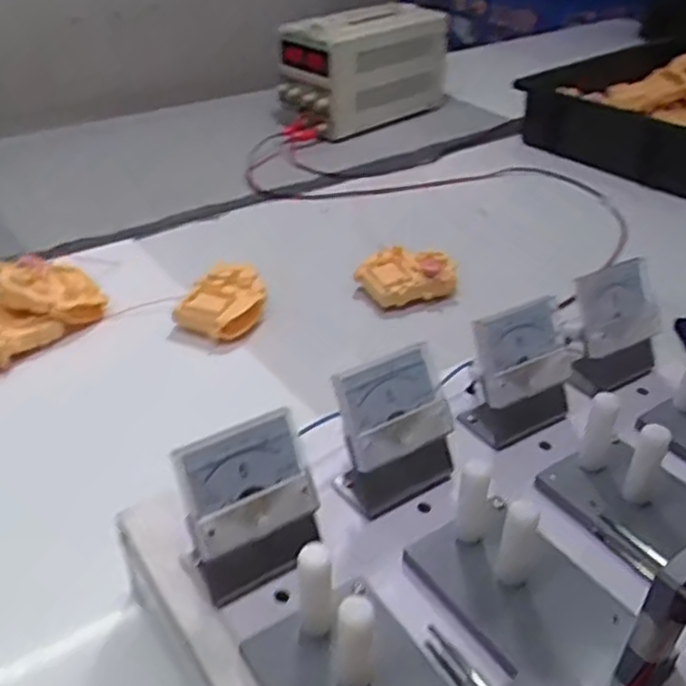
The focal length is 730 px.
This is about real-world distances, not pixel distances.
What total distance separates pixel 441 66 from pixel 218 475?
1.110 meters

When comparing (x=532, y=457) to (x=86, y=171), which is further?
(x=86, y=171)

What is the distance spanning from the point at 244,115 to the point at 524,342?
938mm

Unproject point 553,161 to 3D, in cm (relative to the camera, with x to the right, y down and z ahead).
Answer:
(32.1, -27.8, 111.3)

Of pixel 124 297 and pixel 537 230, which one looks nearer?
pixel 124 297

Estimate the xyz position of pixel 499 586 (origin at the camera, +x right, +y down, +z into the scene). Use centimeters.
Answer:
(7.9, 12.3, 36.7)

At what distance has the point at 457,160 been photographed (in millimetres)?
1127

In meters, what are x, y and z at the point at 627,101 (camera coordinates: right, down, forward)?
(0.513, -0.436, 1.314)

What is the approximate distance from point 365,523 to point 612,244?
0.675m

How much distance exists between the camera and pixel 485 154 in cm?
113.4

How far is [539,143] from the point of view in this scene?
1156mm

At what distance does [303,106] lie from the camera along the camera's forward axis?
114.0 centimetres

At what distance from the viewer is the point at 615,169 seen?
3.528 ft

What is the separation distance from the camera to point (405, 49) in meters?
1.304

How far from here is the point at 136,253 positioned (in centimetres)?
80.7

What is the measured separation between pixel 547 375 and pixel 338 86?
78.6cm

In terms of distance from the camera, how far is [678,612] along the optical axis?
0.977 ft

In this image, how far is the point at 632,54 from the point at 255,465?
1270 mm

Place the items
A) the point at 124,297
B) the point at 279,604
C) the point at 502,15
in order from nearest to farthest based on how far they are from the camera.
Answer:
1. the point at 279,604
2. the point at 124,297
3. the point at 502,15

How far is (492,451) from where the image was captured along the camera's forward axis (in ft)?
1.515

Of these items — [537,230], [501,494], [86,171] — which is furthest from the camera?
[86,171]

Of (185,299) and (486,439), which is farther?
(185,299)

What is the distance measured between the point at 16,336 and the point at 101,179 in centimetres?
47.9
